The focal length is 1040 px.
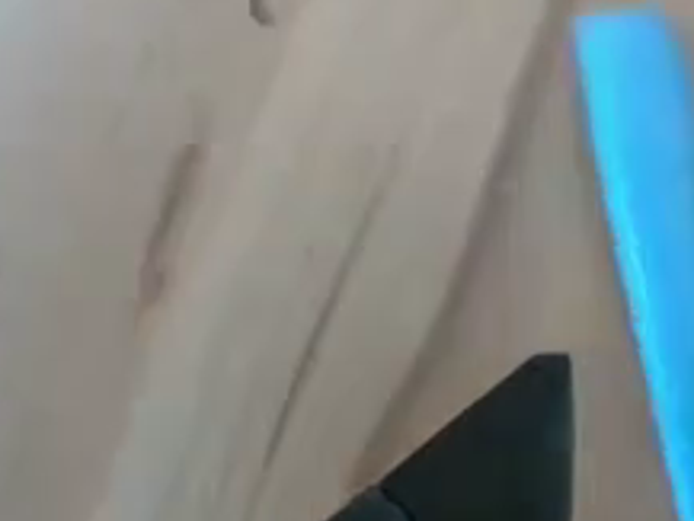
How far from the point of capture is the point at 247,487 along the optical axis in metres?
0.145

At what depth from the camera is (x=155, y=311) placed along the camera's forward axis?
0.149m

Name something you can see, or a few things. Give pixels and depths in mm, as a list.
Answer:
- teal-handled utensil [654,273]: 134 mm
- teal handle [673,429]: 132 mm

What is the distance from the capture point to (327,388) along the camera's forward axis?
14.5cm

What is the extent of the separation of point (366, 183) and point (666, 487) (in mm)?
59

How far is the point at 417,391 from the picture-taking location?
0.143 metres

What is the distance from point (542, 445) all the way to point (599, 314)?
6.2 centimetres

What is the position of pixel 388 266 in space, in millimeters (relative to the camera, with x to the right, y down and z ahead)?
(6, 1, 146)

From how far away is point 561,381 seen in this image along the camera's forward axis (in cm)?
9.8

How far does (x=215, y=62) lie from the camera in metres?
0.152

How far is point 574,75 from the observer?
14.6 centimetres

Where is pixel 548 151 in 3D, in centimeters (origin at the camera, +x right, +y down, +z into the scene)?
(2.8, -1.5, 14.5)

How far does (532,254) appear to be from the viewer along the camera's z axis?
144 millimetres
